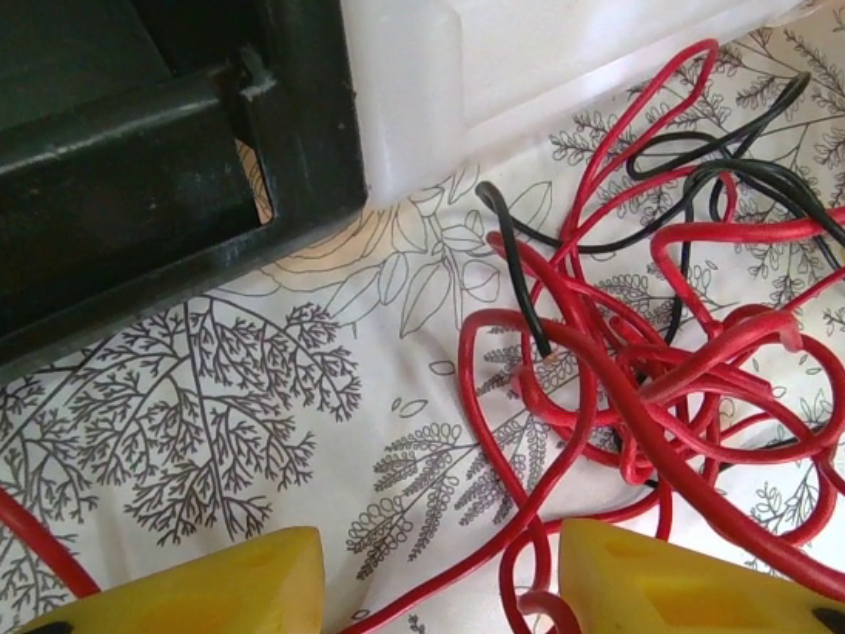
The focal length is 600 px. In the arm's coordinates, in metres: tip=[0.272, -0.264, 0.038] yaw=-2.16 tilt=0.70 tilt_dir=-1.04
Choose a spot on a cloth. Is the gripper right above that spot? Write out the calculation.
Cloth: at (287, 397)
Going straight down, the gripper lands at: (397, 531)
Offset right in the picture ≈ -0.021 m
Offset up in the picture ≈ 0.026 m
Picture right, in the arm's axes = (cos(yaw), sin(yaw)) = (cos(-2.16), sin(-2.16)) = (-0.556, -0.831)
Picture up, in the arm's axes = (-sin(yaw), cos(yaw)) = (0.831, -0.556)
Move = offset right * picture right + offset up * picture up = -0.021 * (-0.556, -0.831) + 0.026 * (0.831, -0.556) = (0.033, 0.003) m
Goal = tip + move = (0.272, -0.264) + (0.033, 0.003) = (0.305, -0.261) m
Distance to move = sqrt(0.033^2 + 0.003^2) = 0.033 m
Lined up (within 0.02 m)? 0.033 >= 0.02, so no
